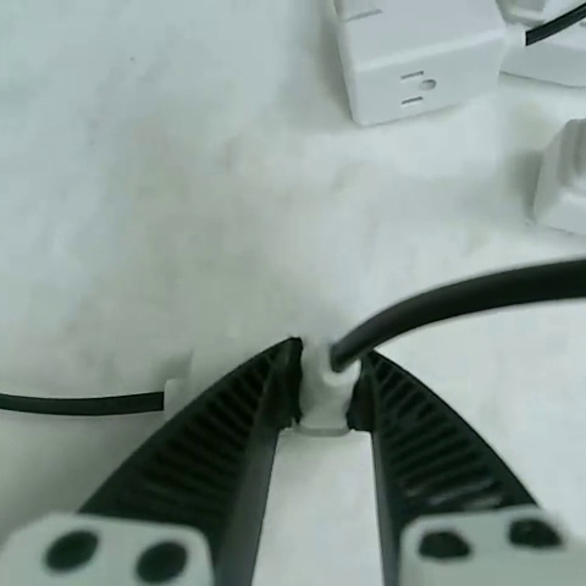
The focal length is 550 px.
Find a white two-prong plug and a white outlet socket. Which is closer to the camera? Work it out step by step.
White two-prong plug: at (322, 394), depth ≈ 12.4 cm
White outlet socket: at (420, 56), depth ≈ 16.2 cm
Compare the depths: 12.4 < 16.2
Closer: white two-prong plug
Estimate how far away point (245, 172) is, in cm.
18.2
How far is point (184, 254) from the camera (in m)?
0.173
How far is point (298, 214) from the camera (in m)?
0.179
